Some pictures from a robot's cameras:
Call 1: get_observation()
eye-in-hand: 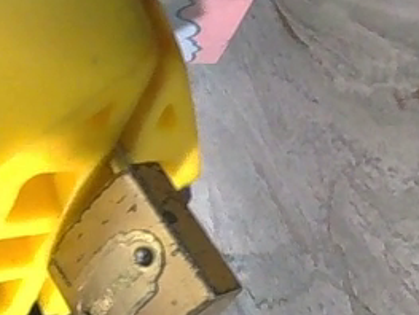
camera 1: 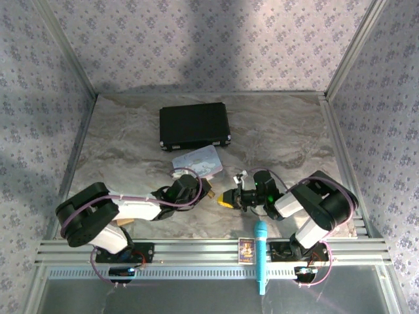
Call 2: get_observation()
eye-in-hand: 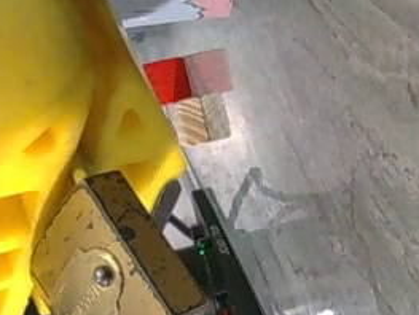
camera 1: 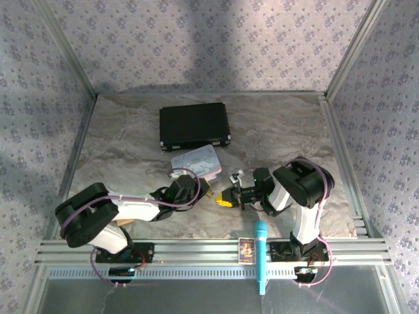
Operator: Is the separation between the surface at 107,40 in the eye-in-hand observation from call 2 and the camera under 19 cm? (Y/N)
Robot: Y.
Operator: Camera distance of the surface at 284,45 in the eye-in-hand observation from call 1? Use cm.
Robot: 17.9 cm.
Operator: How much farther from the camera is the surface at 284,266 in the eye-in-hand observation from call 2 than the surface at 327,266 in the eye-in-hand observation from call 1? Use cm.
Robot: 8.0 cm.
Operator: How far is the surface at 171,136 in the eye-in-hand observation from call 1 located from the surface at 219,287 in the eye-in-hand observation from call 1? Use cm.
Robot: 3.0 cm.
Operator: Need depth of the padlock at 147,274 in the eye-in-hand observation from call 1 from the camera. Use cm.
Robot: 9.5 cm.
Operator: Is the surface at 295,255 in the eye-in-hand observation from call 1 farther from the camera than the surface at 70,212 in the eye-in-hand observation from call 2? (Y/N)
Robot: Y.
